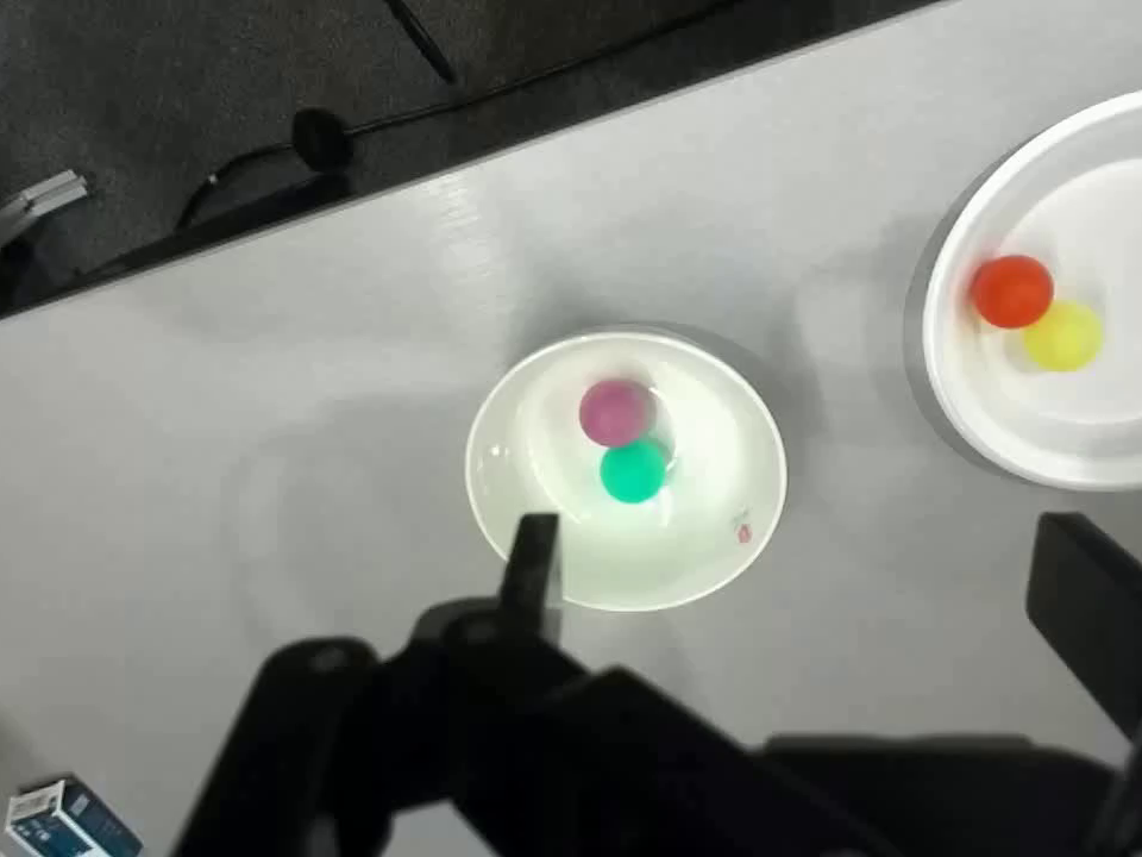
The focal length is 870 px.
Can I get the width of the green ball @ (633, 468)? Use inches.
1.6 in
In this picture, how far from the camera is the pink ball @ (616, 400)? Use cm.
50.8 cm
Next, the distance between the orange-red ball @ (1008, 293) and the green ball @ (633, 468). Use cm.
22.7 cm
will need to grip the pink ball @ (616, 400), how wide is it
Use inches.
1.6 in
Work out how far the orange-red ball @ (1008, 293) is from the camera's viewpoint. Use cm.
46.3 cm
